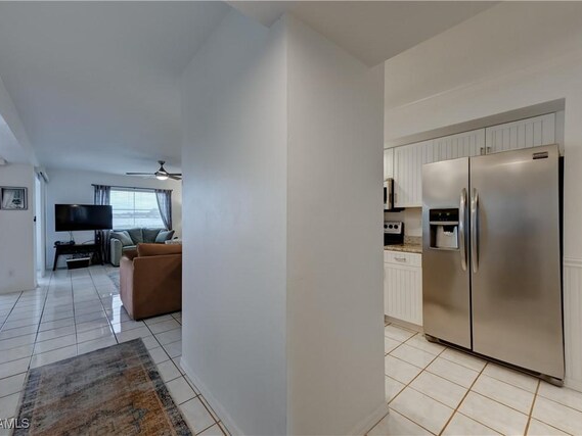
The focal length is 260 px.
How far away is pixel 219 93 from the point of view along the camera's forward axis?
1.60 m

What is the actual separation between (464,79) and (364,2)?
1.65m

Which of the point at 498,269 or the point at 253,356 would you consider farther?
the point at 498,269

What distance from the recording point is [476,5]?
110 centimetres

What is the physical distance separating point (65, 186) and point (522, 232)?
8.47 meters

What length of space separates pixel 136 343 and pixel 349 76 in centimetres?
287

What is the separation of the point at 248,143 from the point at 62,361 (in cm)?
246

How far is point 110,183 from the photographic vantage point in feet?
22.4

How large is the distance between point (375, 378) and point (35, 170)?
632 centimetres

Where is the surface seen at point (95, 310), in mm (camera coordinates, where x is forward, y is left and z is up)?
(3346, 2549, -1213)

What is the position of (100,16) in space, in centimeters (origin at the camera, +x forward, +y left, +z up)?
(149, 111, 117)

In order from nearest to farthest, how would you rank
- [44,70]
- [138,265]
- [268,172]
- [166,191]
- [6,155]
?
[268,172]
[44,70]
[138,265]
[6,155]
[166,191]

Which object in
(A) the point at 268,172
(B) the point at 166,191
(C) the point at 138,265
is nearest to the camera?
(A) the point at 268,172

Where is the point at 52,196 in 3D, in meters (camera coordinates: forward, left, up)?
(6.13, 5.72, 0.51)

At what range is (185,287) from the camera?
206cm

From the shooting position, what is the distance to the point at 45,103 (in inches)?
103

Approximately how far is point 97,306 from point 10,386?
1.77 metres

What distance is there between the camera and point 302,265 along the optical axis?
118cm

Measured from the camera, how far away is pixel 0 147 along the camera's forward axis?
3206 millimetres

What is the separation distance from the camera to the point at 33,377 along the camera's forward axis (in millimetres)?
1941

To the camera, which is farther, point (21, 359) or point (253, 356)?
point (21, 359)

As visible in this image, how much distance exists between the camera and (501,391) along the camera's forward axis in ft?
6.08

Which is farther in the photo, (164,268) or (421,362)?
(164,268)
